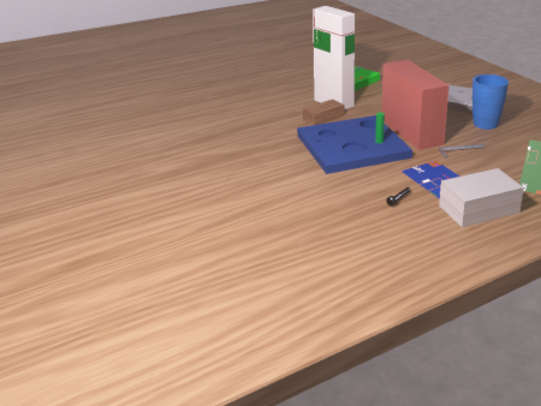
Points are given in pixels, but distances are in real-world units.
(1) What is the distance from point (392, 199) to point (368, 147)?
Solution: 0.127 m
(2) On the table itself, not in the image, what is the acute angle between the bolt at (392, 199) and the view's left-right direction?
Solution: 45°
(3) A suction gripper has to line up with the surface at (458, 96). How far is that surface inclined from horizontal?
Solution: 1°
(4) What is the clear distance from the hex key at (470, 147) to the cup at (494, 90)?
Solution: 0.054 m
